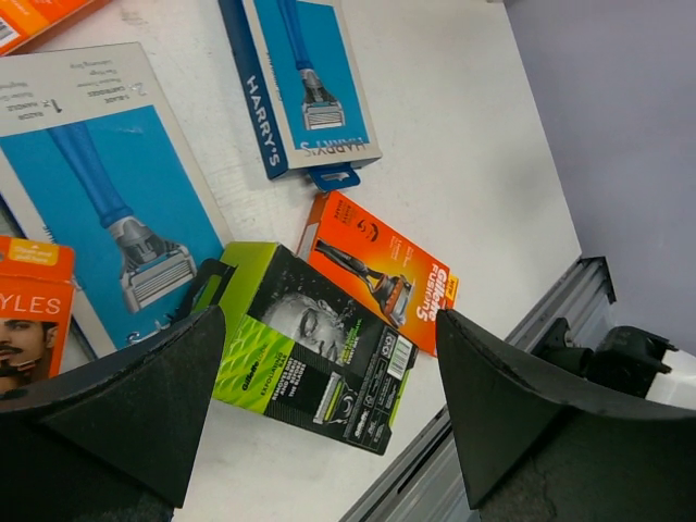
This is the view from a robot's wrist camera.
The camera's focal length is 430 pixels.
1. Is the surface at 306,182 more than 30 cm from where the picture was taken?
Yes
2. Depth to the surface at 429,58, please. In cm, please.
54.1 cm from the camera.
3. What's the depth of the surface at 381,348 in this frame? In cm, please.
Estimated at 33.4 cm.
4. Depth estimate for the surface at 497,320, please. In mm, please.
The surface at 497,320 sits about 568 mm away.
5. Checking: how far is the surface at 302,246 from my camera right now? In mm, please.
Roughly 371 mm.
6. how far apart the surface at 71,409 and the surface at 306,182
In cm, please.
~34.0 cm
